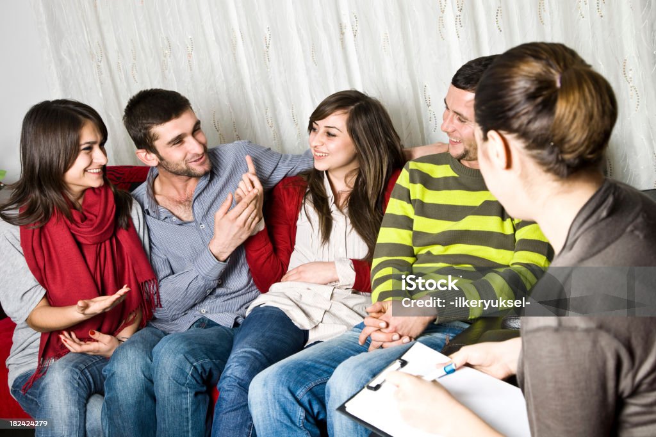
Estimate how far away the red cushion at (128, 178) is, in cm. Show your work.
Edges: (106, 173), (148, 173)
True size ≈ 16.8 cm
Size in the image = 148 - 106 = 42 px
Focal length ≈ 590 px
Distance from the camera = focal length × true size / size in the image = 590 × 16.8 / 42 = 236.0 cm
